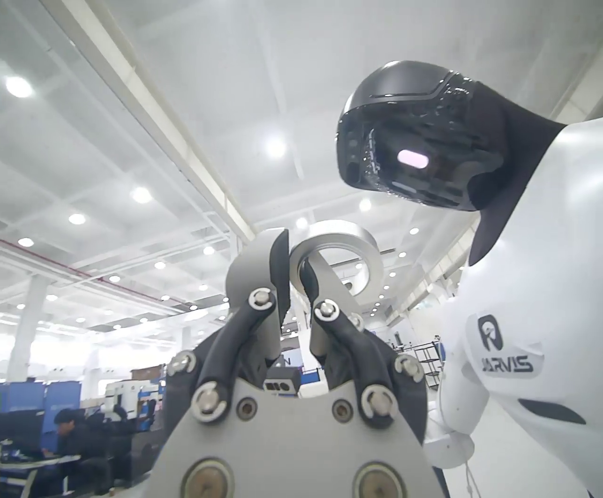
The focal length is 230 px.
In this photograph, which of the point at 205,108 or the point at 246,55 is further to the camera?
the point at 205,108

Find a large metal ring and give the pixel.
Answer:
(348, 245)

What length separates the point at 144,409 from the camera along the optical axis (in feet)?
12.519

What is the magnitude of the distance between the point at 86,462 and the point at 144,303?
6012 millimetres

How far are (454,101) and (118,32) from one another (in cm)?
453.4

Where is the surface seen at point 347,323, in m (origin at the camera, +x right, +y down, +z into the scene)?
(0.020, 0.027, 0.084)

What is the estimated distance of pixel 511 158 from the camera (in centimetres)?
22.6

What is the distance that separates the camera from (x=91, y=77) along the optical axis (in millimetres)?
2995

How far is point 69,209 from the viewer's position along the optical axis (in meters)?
4.732

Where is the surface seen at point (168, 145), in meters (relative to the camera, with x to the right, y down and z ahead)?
(-2.178, -1.841, 3.825)

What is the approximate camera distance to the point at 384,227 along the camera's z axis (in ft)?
23.914

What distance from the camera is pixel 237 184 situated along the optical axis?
5.486 m

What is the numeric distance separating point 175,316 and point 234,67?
752.0 centimetres

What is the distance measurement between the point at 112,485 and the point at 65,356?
16.435 feet

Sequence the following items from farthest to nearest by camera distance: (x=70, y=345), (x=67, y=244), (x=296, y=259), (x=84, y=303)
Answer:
(x=84, y=303)
(x=70, y=345)
(x=67, y=244)
(x=296, y=259)

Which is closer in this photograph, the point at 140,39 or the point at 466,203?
the point at 466,203

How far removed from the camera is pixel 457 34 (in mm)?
3467

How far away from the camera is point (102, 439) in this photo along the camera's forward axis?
7.783ft
